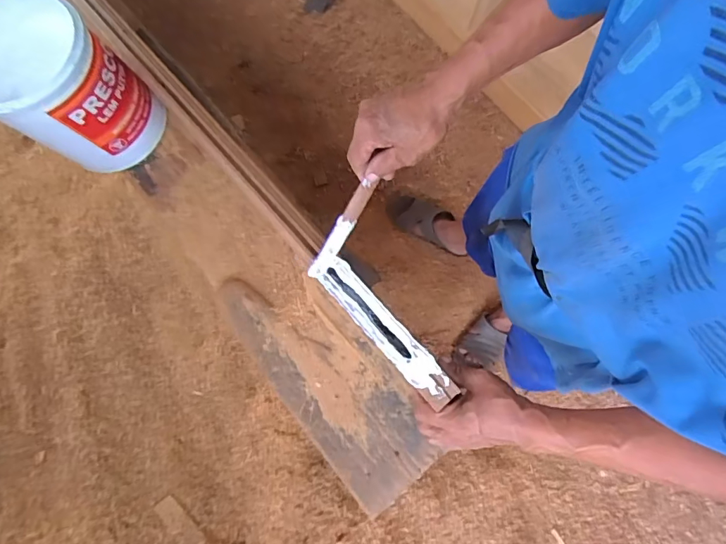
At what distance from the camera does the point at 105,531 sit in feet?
2.82

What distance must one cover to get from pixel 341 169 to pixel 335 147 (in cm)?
9.9

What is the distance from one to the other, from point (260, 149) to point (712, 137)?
4.499ft

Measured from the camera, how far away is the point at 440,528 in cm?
106.7

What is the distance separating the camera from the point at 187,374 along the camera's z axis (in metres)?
0.91

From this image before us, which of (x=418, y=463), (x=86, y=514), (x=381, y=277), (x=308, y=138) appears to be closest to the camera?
(x=418, y=463)

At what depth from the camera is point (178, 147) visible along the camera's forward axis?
30.97 inches

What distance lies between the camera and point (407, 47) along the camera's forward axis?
1.43 meters

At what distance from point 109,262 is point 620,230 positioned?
888 millimetres

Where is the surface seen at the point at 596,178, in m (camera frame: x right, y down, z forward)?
(0.162, -0.065, 0.291)

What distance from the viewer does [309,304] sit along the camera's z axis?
66.6cm

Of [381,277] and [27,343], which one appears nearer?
[27,343]

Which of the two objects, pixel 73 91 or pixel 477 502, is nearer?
pixel 73 91

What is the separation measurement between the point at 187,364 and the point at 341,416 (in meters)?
0.41

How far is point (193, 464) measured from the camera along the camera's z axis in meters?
0.92

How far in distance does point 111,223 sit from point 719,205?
0.95 meters

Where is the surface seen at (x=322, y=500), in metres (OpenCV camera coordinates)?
(-0.067, 0.420, 0.879)

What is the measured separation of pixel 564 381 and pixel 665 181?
39.2 centimetres

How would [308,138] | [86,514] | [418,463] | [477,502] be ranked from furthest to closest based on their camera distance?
1. [308,138]
2. [477,502]
3. [86,514]
4. [418,463]

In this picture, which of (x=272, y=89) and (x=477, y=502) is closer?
(x=477, y=502)

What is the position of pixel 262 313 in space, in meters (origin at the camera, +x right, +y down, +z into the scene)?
(-0.135, 0.056, 0.669)

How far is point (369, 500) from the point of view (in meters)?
0.59

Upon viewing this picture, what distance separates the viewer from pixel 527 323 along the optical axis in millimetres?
545
